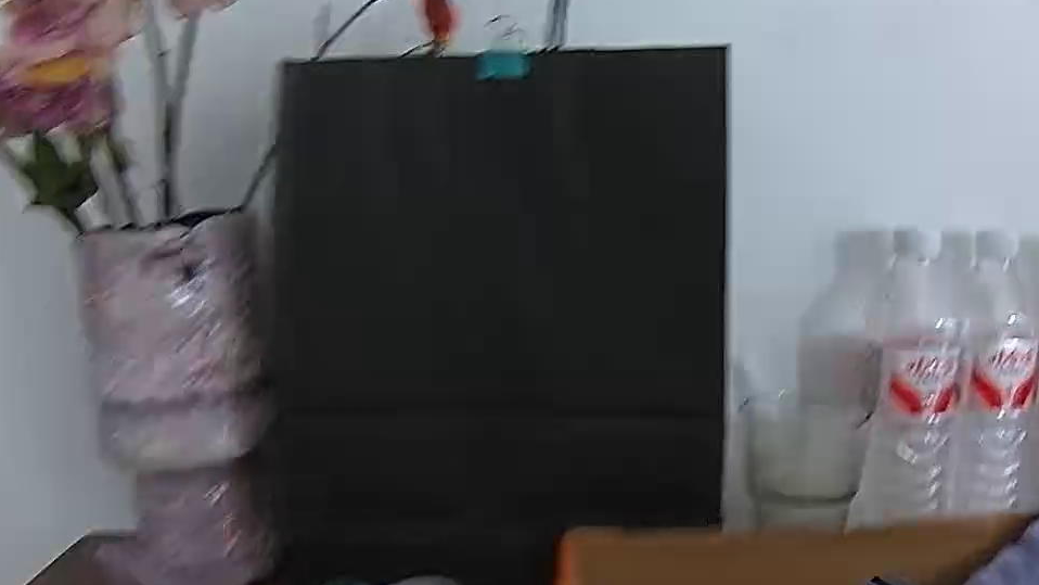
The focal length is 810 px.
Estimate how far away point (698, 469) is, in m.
0.440
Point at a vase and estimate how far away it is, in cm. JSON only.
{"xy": [167, 297], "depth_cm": 40.4}
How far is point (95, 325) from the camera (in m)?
0.405
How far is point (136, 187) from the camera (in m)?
0.400
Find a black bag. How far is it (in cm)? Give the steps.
Position in the image: (499, 263)
Edges: (273, 333), (725, 333)
Size in pixels = 725 - 273 = 452 px
Real size ≈ 24.3 cm
Distance from the camera = focal length · real size / size in pixels = 810 · 24.3 / 452 = 43.5 cm
